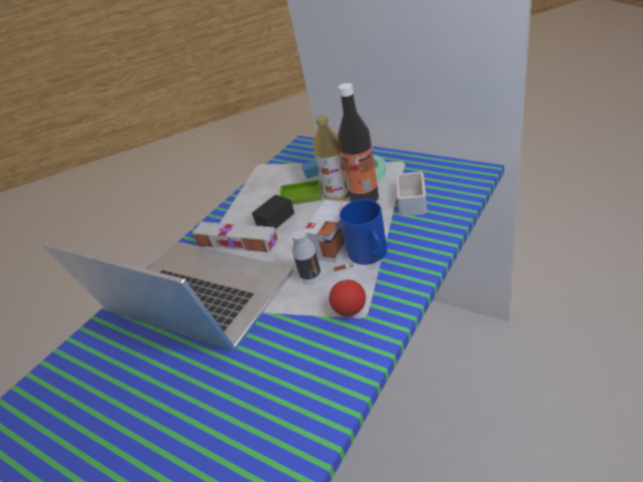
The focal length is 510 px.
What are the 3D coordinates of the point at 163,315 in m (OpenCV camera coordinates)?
(-0.304, 0.144, 1.002)

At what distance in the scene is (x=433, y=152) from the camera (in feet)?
4.99

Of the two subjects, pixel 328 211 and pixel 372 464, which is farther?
pixel 372 464

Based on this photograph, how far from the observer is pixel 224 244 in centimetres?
123.4

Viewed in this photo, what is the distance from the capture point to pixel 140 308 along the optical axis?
40.59 inches

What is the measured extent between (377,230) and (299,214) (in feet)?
0.98

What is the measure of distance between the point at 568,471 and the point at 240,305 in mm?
1051

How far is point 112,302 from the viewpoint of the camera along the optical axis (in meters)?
1.08

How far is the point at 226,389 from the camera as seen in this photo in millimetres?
924

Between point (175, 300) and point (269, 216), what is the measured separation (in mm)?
389

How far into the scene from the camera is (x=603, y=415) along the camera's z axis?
1.47 meters

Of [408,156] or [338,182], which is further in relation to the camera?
[408,156]

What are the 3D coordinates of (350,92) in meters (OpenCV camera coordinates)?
(0.063, -0.324, 1.105)

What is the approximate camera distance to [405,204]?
3.888 feet

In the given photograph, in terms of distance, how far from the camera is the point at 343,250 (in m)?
1.15

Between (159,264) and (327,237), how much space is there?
1.393 feet

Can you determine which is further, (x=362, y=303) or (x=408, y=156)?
(x=408, y=156)
